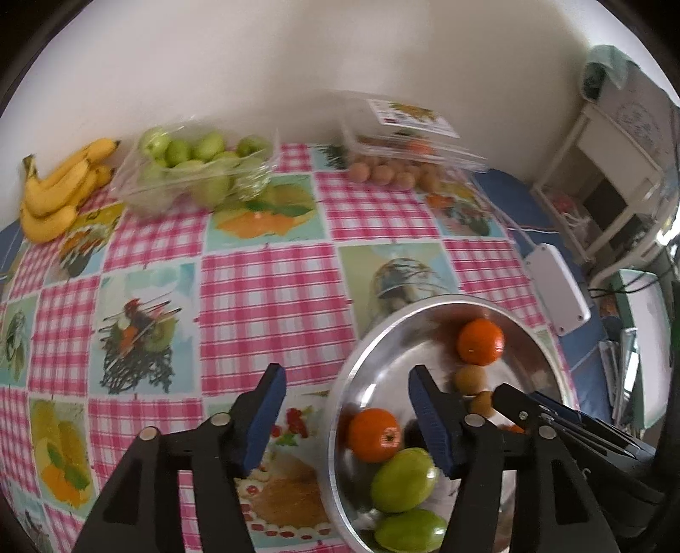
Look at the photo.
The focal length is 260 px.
The distance from the camera to the brown fruits at (470,379) comes out to 18cm.
The real-world distance between the spot at pixel (528,239) and the spot at pixel (237,199) is approximately 37cm.
In this image, the depth of the spot at pixel (237,199) is roughly 23cm.
The front-to-back separation from the spot at pixel (257,431) back to the spot at pixel (359,404) is 9cm.
The spot at pixel (337,147) has a depth from the camera of 34cm.
As the crow flies, the spot at pixel (337,147) to the brown fruits at (470,379) is 34cm.
